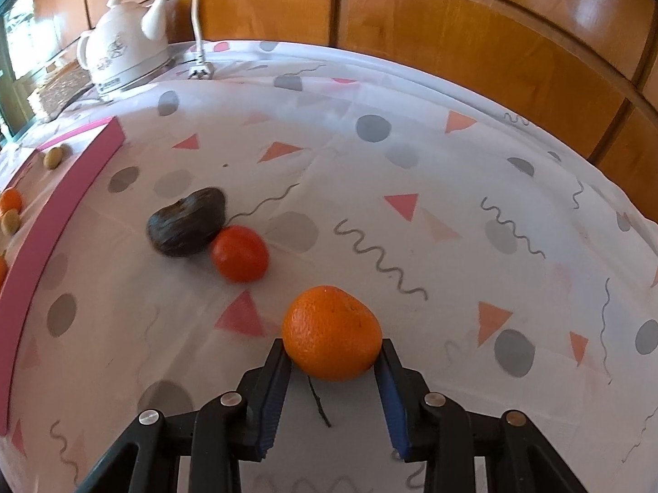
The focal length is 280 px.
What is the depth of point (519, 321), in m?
0.144
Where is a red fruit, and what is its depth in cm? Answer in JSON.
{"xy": [240, 255], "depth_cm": 13.0}
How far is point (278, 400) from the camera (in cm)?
8.6
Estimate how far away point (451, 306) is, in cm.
14.8
